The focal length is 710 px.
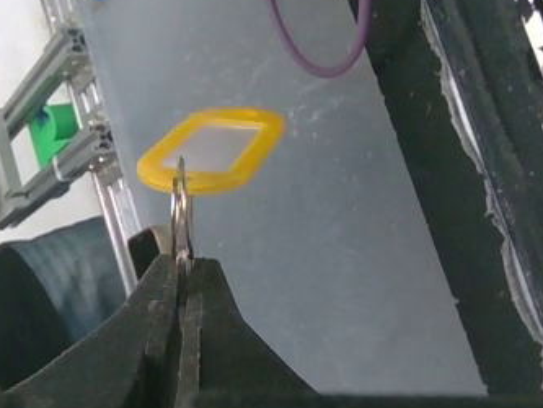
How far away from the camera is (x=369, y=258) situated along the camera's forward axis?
51.9 cm

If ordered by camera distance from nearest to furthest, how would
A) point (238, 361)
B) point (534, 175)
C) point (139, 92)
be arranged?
1. point (238, 361)
2. point (534, 175)
3. point (139, 92)

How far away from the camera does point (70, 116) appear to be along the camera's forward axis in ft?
2.821

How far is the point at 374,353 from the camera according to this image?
533mm

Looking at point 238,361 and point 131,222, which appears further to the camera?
point 131,222

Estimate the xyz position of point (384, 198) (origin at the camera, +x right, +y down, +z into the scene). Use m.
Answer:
(0.077, -0.004, 0.497)

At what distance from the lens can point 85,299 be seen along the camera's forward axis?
0.902m

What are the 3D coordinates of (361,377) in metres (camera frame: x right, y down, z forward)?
(0.067, 0.131, 0.548)

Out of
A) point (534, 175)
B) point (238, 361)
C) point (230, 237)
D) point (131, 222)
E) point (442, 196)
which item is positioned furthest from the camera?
point (131, 222)

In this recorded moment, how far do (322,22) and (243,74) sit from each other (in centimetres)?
10.3

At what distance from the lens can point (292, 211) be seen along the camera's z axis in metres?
0.574

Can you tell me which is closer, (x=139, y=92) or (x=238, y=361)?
(x=238, y=361)

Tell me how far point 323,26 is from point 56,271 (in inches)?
21.88

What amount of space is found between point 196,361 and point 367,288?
17.50 inches

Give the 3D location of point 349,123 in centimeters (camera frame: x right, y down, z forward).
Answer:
(5.5, -5.8, 50.7)

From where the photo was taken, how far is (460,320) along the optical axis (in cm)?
46.4

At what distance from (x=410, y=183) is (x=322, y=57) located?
114mm

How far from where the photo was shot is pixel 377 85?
480 mm

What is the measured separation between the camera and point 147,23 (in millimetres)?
692

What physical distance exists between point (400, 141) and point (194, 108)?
24.2 cm

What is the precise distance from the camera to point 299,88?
540mm

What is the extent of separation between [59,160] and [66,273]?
0.154 meters

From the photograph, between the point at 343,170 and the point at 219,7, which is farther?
the point at 219,7
